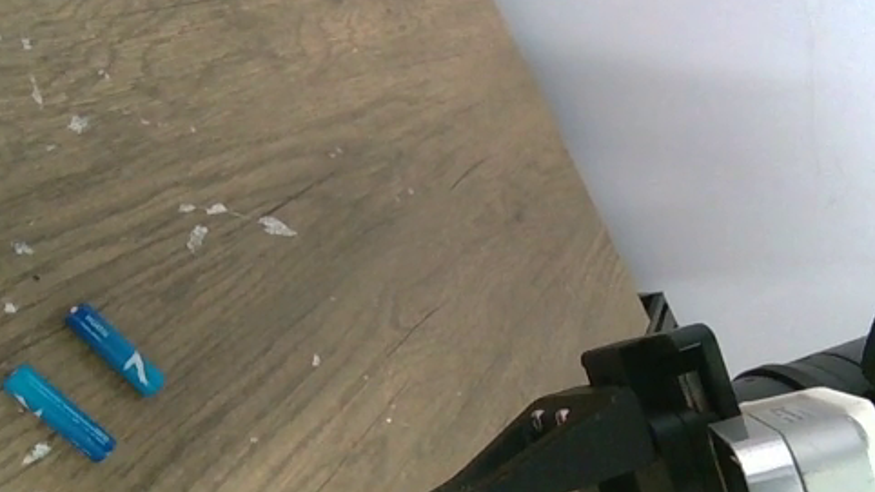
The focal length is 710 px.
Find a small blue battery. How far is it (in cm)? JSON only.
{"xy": [93, 327], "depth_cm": 26.5}
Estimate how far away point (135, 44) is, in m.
0.331
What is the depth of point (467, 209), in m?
0.527
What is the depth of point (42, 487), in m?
0.244
